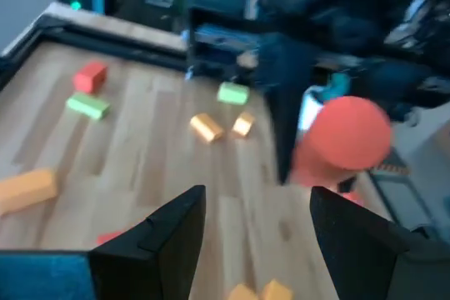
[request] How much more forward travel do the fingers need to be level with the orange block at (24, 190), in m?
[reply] 0.187 m.
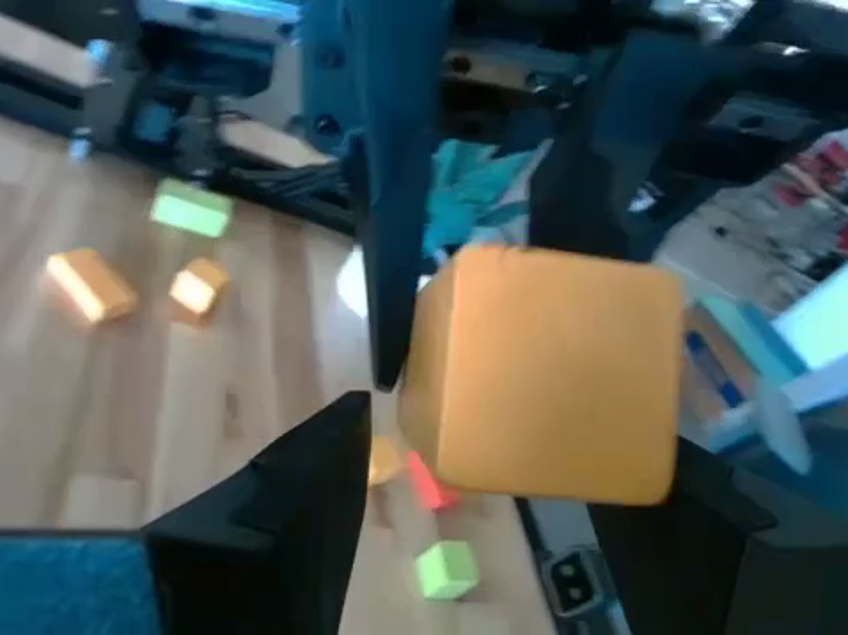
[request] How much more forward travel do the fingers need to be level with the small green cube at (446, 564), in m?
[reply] 0.236 m.
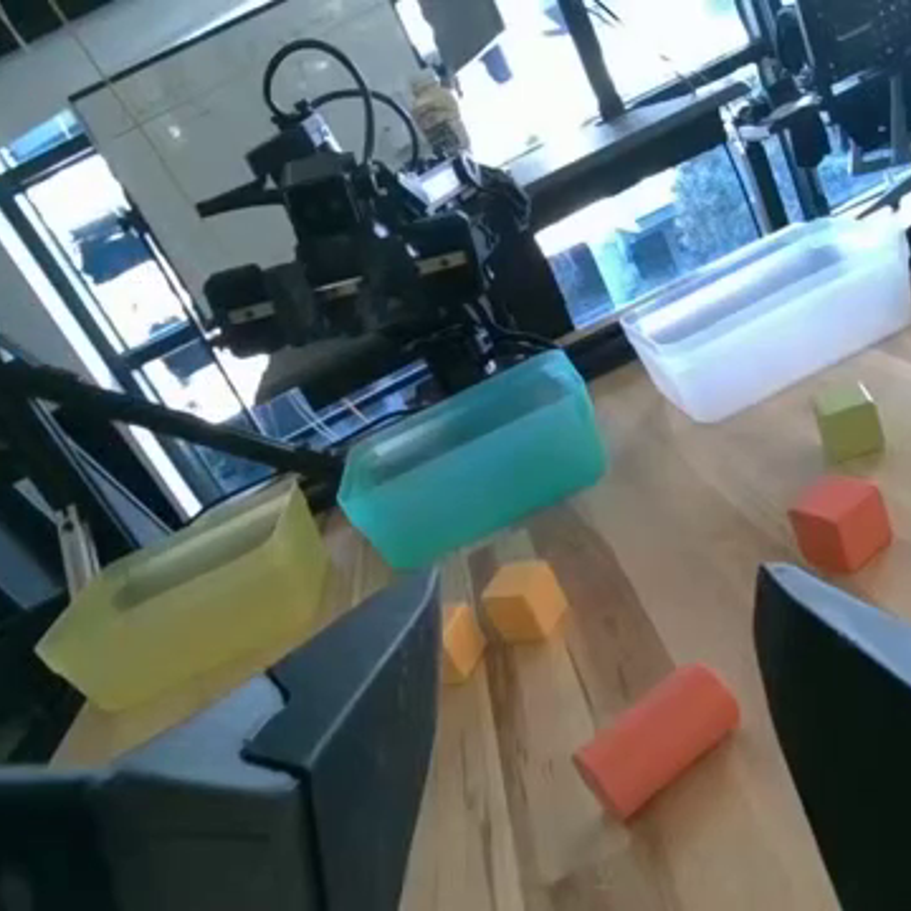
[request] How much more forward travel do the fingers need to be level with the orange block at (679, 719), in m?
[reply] 0.158 m.
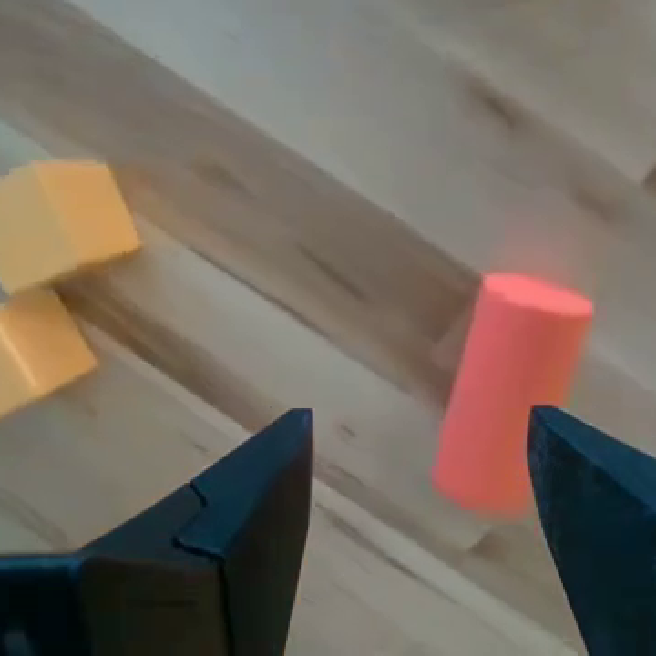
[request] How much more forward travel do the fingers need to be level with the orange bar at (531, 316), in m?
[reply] 0.042 m.
